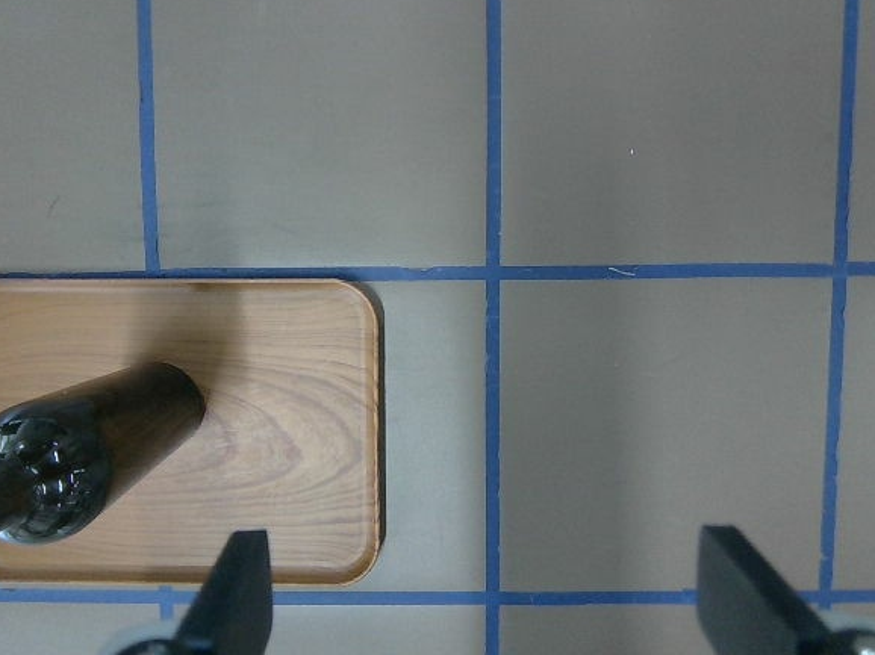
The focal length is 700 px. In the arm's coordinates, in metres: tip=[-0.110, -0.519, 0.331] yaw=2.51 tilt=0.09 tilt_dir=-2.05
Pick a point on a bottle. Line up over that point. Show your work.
Bottle: at (73, 450)
Where the gripper would land: (453, 361)
Gap right in the picture ≈ -0.194 m
Gap up in the picture ≈ -0.021 m
Picture right, in the arm's axes = (cos(yaw), sin(yaw)) = (cos(2.51), sin(2.51)) = (-0.807, 0.590)
Picture up, in the arm's axes = (-sin(yaw), cos(yaw)) = (-0.590, -0.807)
Move = gap right × picture right + gap up × picture up = -0.194 × (-0.807, 0.590) + (-0.021) × (-0.590, -0.807) = (0.169, -0.098) m
New position = tip + move = (-0.110, -0.519) + (0.169, -0.098) = (0.059, -0.617) m
Length of the move = √(0.169² + (-0.098)²) = 0.195 m
Lined up before moving (within 0.02 m)? 0.195 ≥ 0.02, so no
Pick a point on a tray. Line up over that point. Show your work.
Tray: at (300, 366)
Where the gripper would land: (453, 361)
Gap right in the picture ≈ -0.110 m
Gap up in the picture ≈ -0.001 m
Picture right, in the arm's axes = (cos(yaw), sin(yaw)) = (cos(2.51), sin(2.51)) = (-0.807, 0.590)
Picture up, in the arm's axes = (-sin(yaw), cos(yaw)) = (-0.590, -0.807)
Move = gap right × picture right + gap up × picture up = -0.110 × (-0.807, 0.590) + (-0.001) × (-0.590, -0.807) = (0.089, -0.064) m
New position = tip + move = (-0.110, -0.519) + (0.089, -0.064) = (-0.021, -0.583) m
Length of the move = √(0.089² + (-0.064)²) = 0.110 m
Lined up before moving (within 0.02 m)? 0.110 ≥ 0.02, so no
